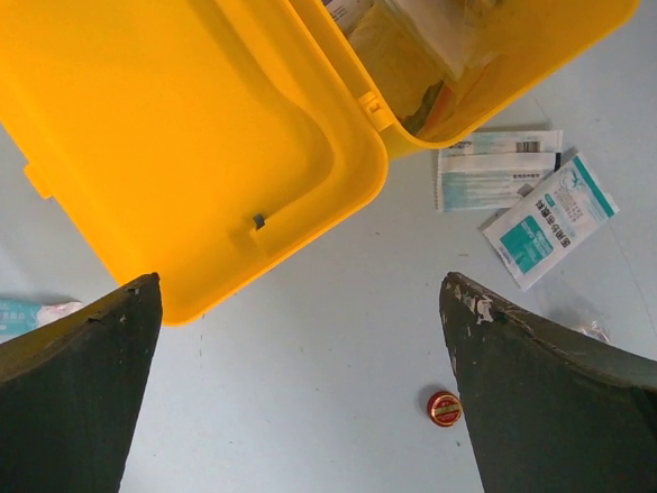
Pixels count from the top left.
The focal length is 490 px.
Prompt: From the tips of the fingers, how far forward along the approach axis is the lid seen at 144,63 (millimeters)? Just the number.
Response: 157

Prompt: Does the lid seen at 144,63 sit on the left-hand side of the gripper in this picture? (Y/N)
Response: Y

